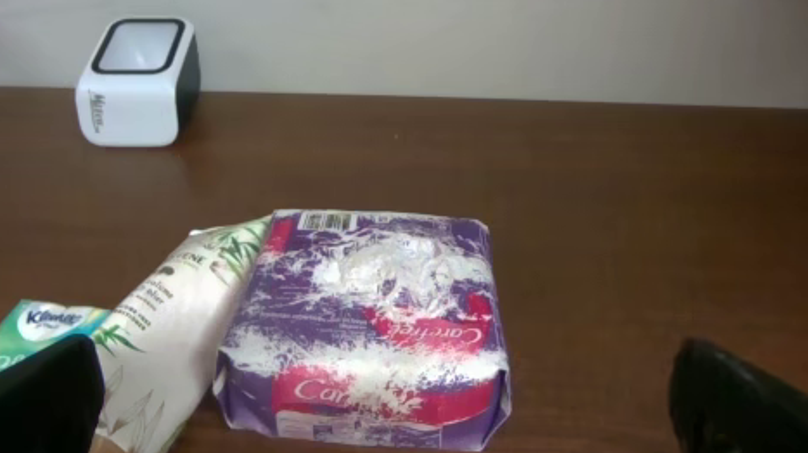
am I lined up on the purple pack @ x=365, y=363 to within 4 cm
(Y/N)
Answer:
N
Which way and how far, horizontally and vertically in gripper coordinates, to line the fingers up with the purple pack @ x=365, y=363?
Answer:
left 0.6 cm, down 10.7 cm
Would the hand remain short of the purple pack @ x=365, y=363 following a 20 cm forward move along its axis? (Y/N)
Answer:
N
